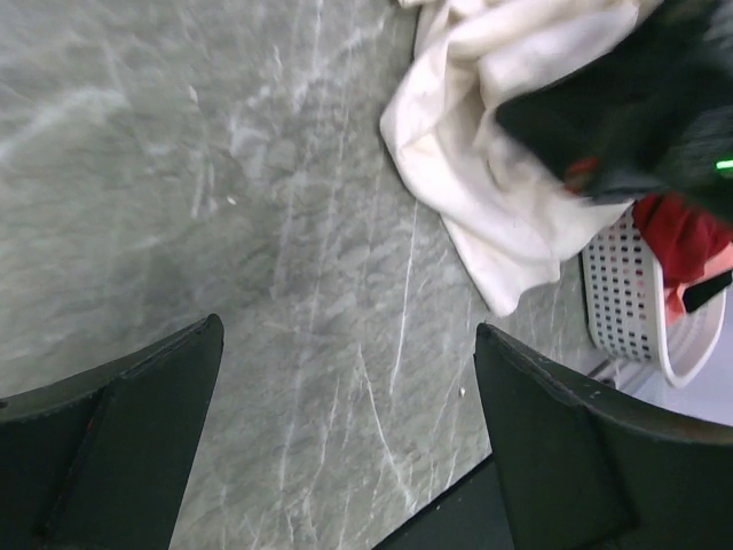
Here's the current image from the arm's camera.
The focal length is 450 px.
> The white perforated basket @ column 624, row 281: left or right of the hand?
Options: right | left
right
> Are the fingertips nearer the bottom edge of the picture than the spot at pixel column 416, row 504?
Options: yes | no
no
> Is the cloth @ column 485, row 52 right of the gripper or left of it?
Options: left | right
right
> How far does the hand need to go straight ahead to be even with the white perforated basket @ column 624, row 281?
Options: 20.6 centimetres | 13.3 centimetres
20.6 centimetres
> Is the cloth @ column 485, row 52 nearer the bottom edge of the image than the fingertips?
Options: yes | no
no
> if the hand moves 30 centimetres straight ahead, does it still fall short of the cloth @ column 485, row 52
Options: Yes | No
No
